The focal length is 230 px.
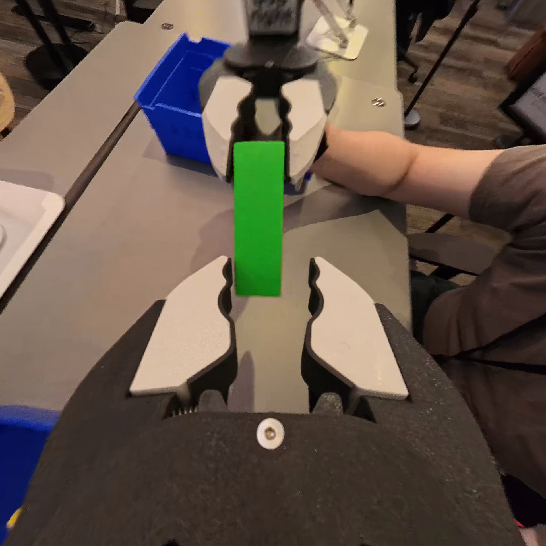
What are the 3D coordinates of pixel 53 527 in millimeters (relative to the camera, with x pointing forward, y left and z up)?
(38, 36, -42)

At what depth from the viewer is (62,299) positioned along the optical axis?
321 mm

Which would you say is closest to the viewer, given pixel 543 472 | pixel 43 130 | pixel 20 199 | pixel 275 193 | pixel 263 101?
pixel 275 193

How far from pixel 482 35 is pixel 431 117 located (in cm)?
173.6

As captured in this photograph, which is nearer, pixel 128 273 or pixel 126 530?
pixel 126 530

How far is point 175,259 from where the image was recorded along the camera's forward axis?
36.3 cm

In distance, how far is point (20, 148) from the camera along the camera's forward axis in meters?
0.41

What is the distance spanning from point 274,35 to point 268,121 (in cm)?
6.7

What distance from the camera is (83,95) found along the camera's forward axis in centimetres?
47.5

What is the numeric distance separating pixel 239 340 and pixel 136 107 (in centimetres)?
52.7

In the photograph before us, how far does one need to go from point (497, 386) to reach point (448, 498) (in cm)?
40.3

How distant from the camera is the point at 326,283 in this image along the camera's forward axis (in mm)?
105

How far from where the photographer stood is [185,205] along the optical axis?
0.40m

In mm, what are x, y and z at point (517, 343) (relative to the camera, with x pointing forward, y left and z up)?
(299, -320, -92)

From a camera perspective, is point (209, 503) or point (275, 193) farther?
point (275, 193)

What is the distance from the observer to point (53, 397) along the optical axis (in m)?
0.28

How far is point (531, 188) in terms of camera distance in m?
0.28
